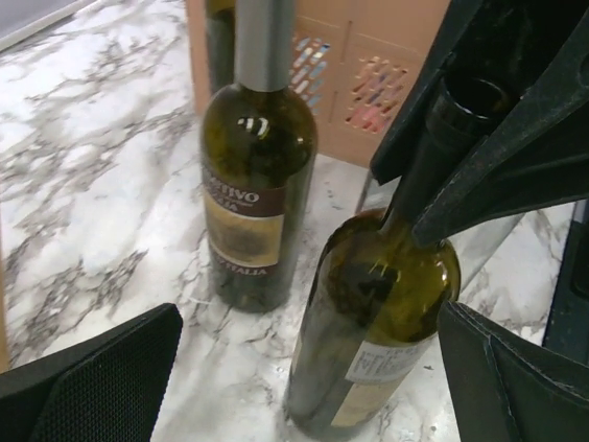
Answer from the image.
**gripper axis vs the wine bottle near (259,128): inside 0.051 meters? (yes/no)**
Yes.

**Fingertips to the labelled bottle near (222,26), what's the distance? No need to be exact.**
Approximately 0.30 meters.

